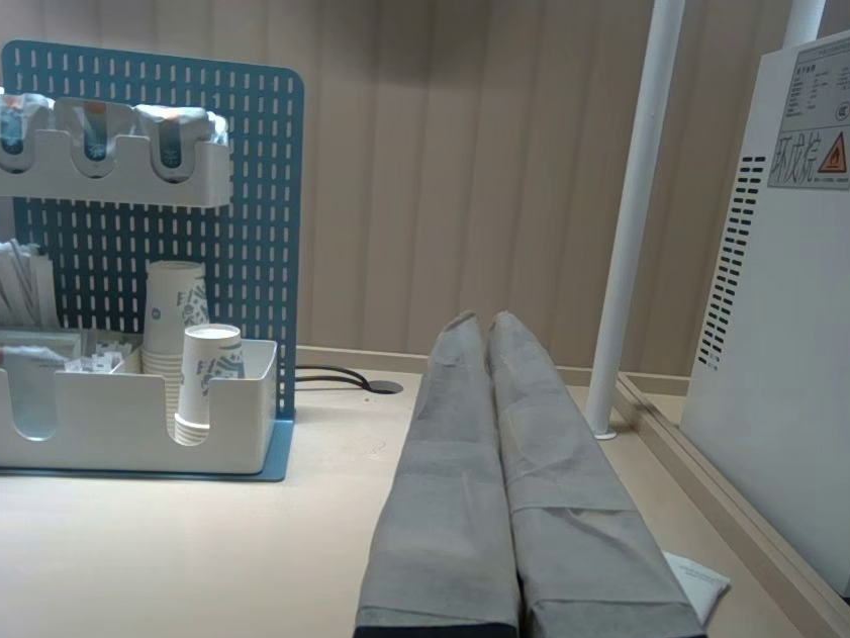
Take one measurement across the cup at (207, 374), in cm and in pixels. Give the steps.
Physical size: about 5.5 cm
Opposite edges: (182, 372), (243, 377)
Apparent size = sqrt((243 - 182)^2 + (377 - 372)^2) = 61 px
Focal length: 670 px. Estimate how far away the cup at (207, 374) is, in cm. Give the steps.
Depth = focal length * physical size / apparent size = 670 * 5.5 / 61 = 60.4 cm
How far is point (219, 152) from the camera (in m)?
0.620
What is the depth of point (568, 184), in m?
0.964
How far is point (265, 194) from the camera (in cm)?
71.1
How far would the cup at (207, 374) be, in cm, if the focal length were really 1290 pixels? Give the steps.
Depth = focal length * physical size / apparent size = 1290 * 5.5 / 61 = 116.3 cm
